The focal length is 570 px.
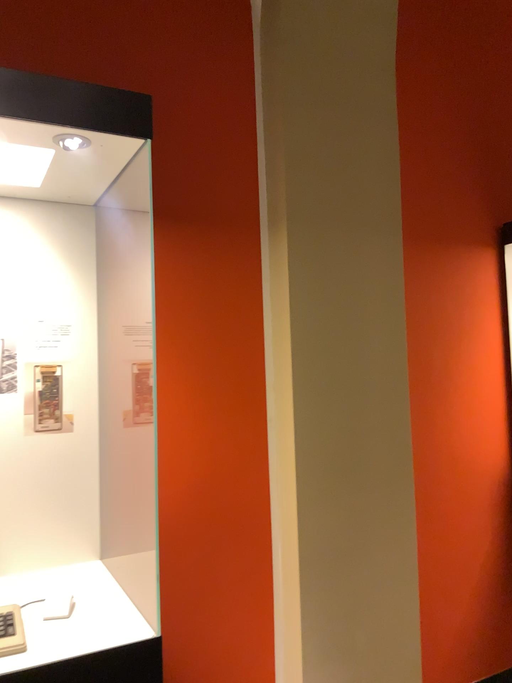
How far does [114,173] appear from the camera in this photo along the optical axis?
4.78ft

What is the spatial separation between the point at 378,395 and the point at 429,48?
1.61 meters

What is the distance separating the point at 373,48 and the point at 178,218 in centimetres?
107

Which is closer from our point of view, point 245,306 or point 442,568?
point 245,306

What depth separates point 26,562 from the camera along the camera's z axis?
43.7 inches

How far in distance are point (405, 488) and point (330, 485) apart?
0.39 metres

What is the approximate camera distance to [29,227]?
115 cm

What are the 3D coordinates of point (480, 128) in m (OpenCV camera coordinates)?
(1.06, -0.97, 2.67)

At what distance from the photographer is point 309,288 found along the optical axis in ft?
6.61

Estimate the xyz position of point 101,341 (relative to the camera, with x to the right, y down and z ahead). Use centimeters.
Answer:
(-32, 2, 120)

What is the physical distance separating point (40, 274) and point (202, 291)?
859mm

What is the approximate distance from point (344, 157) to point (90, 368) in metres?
1.38

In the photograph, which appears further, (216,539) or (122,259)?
(216,539)

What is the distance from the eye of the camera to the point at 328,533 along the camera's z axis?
200cm

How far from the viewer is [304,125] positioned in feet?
6.69

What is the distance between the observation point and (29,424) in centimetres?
112

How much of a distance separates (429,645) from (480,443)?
86 centimetres

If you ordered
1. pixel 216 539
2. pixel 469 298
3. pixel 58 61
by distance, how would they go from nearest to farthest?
pixel 58 61 < pixel 216 539 < pixel 469 298

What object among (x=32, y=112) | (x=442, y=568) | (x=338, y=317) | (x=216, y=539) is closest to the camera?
(x=32, y=112)

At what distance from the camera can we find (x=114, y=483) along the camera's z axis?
1.19 meters

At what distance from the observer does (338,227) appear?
82.8 inches

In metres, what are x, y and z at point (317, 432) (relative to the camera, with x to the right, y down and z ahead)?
(0.22, 0.35, 2.01)

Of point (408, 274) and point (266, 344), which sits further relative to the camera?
point (408, 274)
